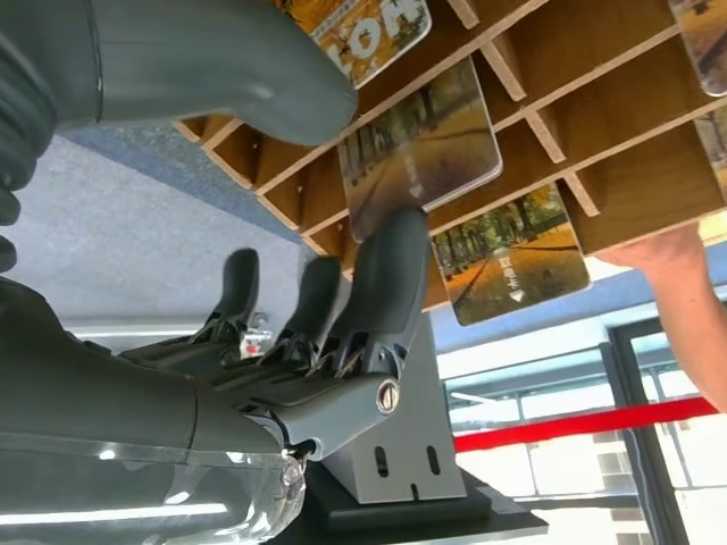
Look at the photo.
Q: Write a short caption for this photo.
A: Robot hand reaching for a card in a wooden rack
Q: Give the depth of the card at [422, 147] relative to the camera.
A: 138 mm
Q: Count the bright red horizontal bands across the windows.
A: One
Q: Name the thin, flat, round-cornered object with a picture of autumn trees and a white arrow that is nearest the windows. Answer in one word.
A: Card
